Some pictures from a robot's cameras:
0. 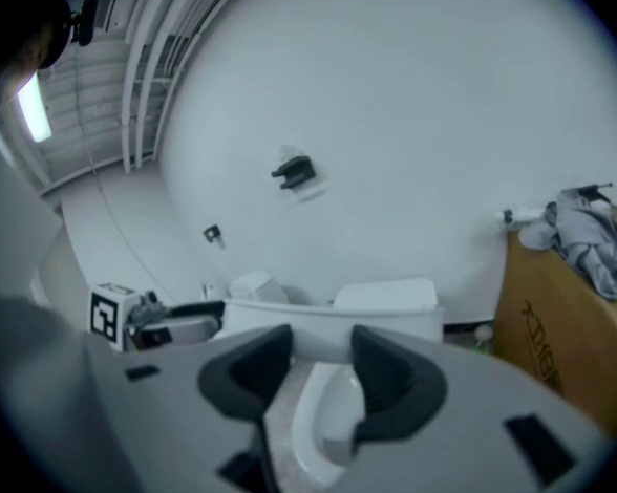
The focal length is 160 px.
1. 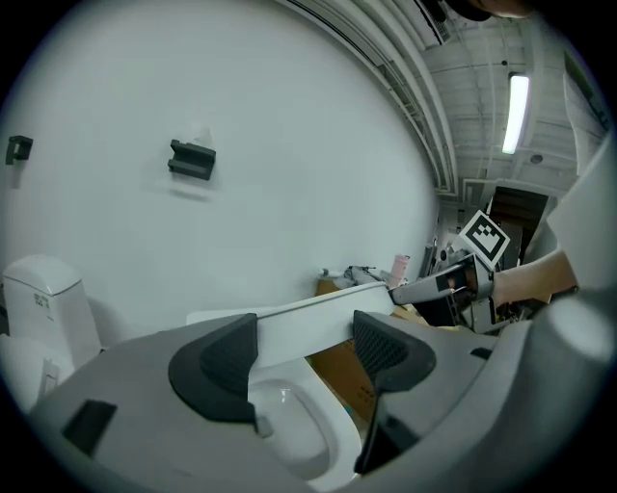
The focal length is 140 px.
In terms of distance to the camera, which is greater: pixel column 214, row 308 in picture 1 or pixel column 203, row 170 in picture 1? pixel column 214, row 308 in picture 1
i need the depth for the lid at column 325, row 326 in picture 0 11.1 cm
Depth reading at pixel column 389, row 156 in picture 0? 49.9 cm
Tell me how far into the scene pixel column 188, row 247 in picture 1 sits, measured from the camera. 51.6 cm
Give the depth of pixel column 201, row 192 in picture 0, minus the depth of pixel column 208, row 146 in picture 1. 88.6 cm
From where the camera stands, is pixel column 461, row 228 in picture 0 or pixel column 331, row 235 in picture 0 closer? pixel column 461, row 228 in picture 0
